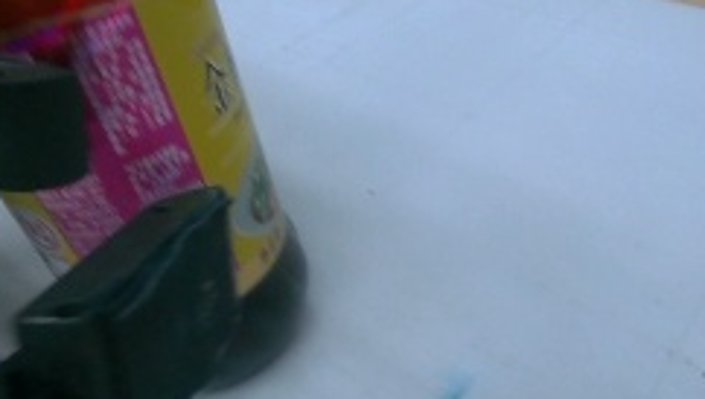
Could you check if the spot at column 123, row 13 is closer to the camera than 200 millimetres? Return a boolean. True
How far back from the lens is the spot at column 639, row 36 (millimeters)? 313
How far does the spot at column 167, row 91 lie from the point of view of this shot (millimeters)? 136
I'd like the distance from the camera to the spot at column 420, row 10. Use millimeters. 361
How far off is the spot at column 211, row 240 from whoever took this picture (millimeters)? 88
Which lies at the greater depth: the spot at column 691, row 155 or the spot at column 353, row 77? spot at column 353, row 77
